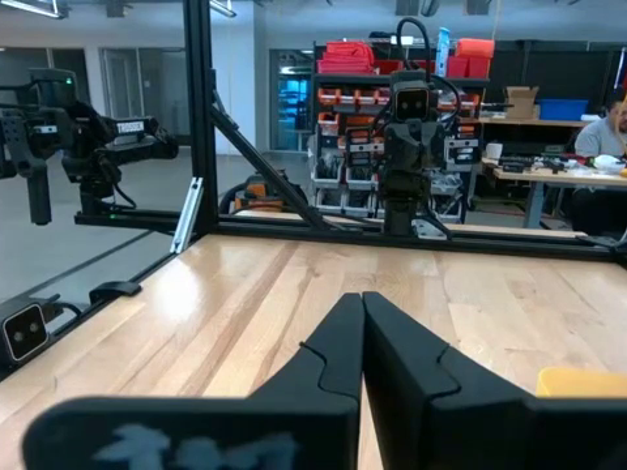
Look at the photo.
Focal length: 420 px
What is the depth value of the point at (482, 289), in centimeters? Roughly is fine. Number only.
58
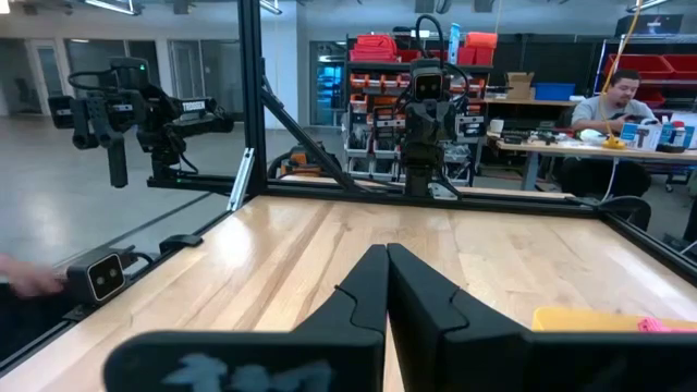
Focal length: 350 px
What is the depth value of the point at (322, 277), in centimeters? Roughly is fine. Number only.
47
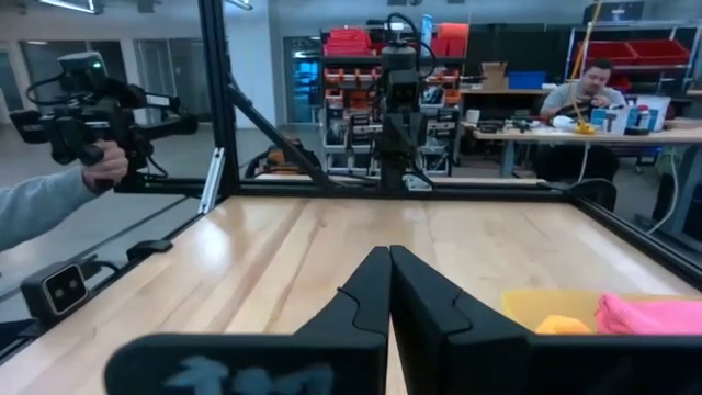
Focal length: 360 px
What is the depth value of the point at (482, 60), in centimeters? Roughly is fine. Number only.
366
